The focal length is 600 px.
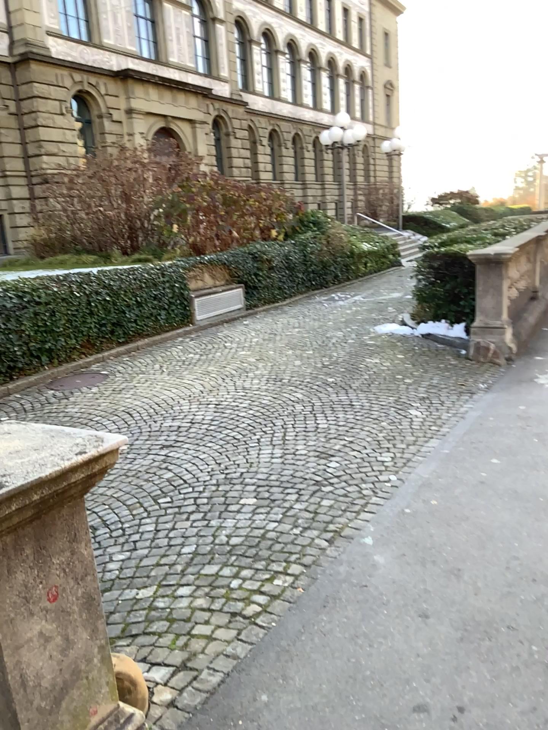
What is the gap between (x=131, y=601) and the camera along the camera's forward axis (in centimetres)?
282

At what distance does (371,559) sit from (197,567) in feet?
2.93

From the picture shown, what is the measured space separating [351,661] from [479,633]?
21.9 inches

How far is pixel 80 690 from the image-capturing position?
173 cm

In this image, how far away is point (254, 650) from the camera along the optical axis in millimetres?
2396

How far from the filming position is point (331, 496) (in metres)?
3.85

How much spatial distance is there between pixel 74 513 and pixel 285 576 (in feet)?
5.03

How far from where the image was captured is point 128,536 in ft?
11.8

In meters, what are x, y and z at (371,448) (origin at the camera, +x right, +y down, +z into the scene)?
(0.76, 0.70, 4.63)

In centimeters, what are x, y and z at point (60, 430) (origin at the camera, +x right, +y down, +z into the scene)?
(-60, 21, 170)

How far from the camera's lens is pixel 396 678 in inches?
86.9

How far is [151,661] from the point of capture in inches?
92.5

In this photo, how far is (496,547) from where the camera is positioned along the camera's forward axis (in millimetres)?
3072

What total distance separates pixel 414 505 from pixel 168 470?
1.95m

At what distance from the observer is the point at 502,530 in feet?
10.6

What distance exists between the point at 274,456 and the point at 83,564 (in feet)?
9.98

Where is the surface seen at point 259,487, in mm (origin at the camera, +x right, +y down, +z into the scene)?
(-89, 894, 4113)
